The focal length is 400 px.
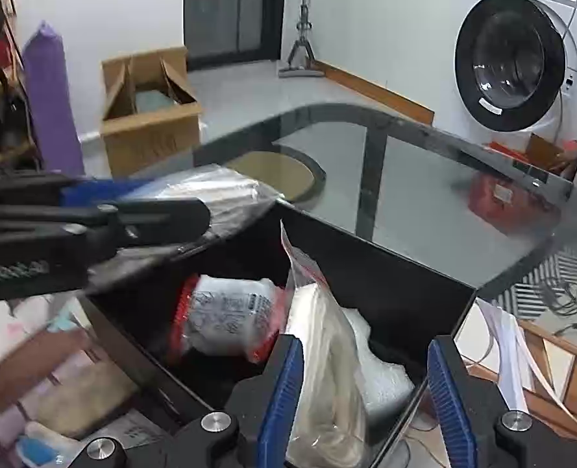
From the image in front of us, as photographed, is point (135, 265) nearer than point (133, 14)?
Yes

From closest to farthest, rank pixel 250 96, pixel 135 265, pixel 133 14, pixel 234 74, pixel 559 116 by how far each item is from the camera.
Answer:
pixel 135 265
pixel 559 116
pixel 133 14
pixel 250 96
pixel 234 74

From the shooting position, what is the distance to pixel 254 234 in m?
0.26

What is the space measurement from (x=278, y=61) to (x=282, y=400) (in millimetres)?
2495

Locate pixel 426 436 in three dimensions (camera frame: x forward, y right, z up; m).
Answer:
(0.185, 0.071, -0.110)

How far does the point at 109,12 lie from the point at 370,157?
1256 mm

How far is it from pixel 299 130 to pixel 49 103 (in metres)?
0.92

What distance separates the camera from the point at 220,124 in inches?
66.92

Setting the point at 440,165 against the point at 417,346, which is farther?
the point at 440,165

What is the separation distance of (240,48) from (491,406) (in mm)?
2427

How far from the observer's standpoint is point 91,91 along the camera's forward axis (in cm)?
132.5

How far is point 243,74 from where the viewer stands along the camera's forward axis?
2.26m

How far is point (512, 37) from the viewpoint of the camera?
111.1 cm

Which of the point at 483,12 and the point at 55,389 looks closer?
the point at 55,389

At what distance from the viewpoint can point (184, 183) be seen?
0.18 metres

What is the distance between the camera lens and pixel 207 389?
0.22 metres

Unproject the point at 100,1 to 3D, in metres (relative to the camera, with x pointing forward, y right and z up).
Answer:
(1.147, -0.723, 0.826)

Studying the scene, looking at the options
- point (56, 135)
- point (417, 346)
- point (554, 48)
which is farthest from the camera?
point (56, 135)

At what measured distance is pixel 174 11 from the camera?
1.30 metres

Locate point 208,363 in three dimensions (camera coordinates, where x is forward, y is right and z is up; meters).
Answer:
(0.230, -0.050, -0.077)

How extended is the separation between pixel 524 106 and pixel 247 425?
1274 millimetres

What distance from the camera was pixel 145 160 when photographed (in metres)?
1.28

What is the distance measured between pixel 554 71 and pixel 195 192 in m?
1.15
